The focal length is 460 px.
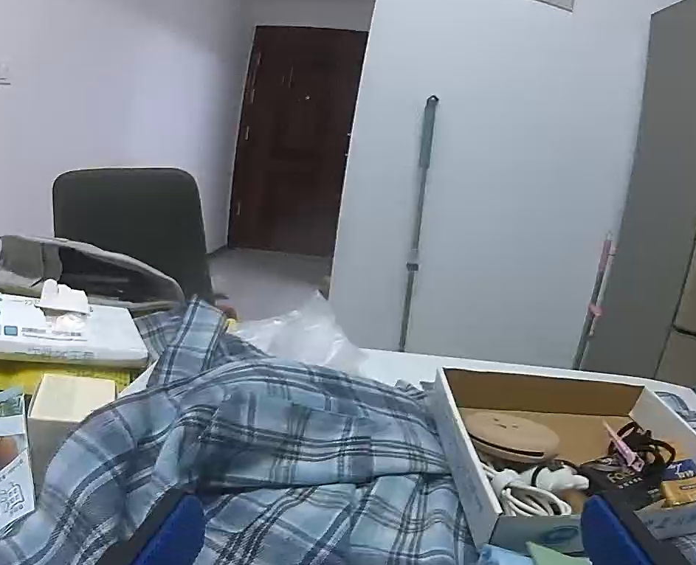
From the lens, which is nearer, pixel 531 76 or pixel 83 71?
pixel 531 76

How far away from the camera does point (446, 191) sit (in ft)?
4.602

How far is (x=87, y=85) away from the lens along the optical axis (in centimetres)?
169.9

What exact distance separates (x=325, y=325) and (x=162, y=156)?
2.669 metres

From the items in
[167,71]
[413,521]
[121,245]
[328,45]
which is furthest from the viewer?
[328,45]

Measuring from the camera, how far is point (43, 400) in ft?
0.730

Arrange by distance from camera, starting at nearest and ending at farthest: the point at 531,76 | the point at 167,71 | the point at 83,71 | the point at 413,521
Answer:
the point at 413,521, the point at 531,76, the point at 83,71, the point at 167,71

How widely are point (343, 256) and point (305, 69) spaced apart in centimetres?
296.1

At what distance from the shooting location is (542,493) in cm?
24.8

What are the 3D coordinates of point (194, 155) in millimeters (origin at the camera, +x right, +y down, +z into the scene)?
(-1132, -966, 3140)

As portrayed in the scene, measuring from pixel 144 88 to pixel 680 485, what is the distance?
2740 mm

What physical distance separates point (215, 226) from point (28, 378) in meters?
3.737

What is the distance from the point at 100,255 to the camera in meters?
0.411

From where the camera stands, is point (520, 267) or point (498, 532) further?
point (520, 267)

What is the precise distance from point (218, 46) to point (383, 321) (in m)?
2.779

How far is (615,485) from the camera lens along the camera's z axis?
0.264 metres

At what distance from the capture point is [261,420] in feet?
0.857

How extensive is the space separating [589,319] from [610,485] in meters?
0.997

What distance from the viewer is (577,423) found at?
0.385 m

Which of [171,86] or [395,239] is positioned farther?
[171,86]

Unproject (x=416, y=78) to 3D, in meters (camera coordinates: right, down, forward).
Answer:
(0.199, -0.655, 1.328)

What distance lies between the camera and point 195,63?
2.775 meters

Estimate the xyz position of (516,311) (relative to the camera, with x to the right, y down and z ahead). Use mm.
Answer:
(570, 89, 1470)
